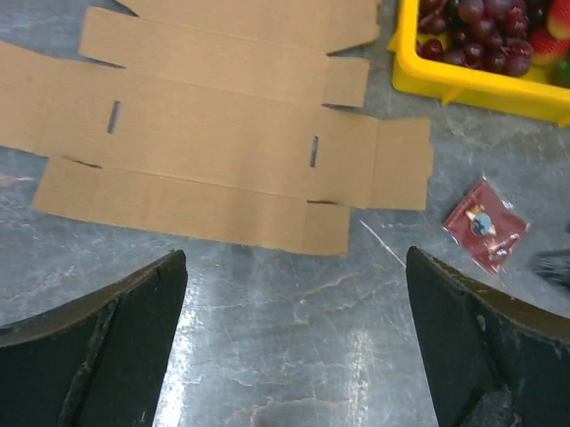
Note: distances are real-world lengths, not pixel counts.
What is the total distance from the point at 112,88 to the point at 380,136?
0.24m

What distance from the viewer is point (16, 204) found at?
0.32 m

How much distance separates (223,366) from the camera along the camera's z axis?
31.0cm

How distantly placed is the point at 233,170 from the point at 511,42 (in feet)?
0.92

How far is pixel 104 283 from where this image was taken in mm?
312

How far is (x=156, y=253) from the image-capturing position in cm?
32.0

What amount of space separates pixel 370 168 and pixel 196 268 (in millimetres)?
176

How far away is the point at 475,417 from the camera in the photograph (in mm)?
90

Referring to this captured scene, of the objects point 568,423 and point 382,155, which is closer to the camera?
point 568,423

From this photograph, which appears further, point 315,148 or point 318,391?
point 315,148

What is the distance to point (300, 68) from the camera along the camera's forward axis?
358mm

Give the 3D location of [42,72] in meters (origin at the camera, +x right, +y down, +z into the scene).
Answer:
(-0.206, -0.120, 0.332)

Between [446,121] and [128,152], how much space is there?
11.58 inches

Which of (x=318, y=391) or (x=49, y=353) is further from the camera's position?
(x=318, y=391)

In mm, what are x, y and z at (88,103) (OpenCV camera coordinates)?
(-168, -94, 333)

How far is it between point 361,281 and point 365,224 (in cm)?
5.0

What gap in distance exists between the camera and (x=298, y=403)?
0.31m

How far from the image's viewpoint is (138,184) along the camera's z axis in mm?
325

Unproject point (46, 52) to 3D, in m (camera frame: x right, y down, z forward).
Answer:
(-0.207, -0.140, 0.338)

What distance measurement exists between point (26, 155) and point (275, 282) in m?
0.23

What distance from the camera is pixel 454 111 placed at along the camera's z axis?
1.214ft

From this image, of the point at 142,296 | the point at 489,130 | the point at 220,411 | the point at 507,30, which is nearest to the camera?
the point at 142,296

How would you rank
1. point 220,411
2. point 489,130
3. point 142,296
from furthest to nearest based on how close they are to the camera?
point 489,130, point 220,411, point 142,296
